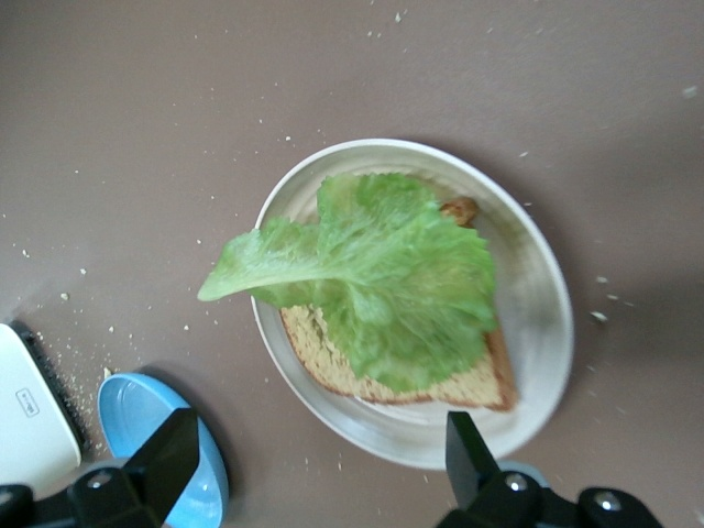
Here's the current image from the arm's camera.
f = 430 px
Question: Camera-to-pixel [224, 307] range? Measure in inches. Leave out the unit.
Answer: 13.9

Question: What is the distance between pixel [151, 259] and pixel [224, 307], measured point to point? Measure in inches. Leave out the unit.
Answer: 3.7

Question: I'd like the distance from the camera to pixel [460, 386]. Measure in inches. Leave out the unit.
Answer: 9.3

Question: Say the depth of pixel [514, 411]. Measure in inches. Leave out the unit.
Answer: 8.9

